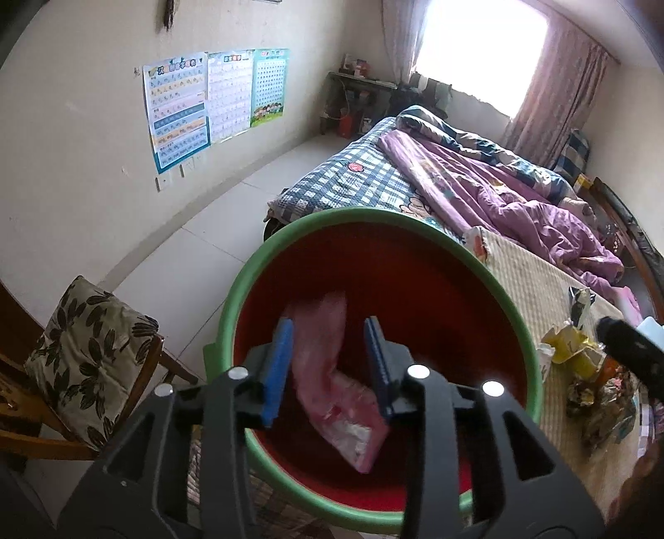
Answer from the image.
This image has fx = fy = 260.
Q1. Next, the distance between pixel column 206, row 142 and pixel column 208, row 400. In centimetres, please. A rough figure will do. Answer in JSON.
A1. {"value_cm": 155}

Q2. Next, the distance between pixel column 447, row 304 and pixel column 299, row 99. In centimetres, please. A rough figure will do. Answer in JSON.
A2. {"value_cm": 226}

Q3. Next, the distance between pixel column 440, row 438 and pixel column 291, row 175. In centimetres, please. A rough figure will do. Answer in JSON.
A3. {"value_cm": 199}

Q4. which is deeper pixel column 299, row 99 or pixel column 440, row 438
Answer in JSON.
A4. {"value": "pixel column 299, row 99"}

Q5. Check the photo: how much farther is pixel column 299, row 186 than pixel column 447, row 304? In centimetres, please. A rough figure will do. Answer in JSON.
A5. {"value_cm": 67}

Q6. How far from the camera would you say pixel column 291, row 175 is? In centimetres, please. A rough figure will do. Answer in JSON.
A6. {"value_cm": 188}

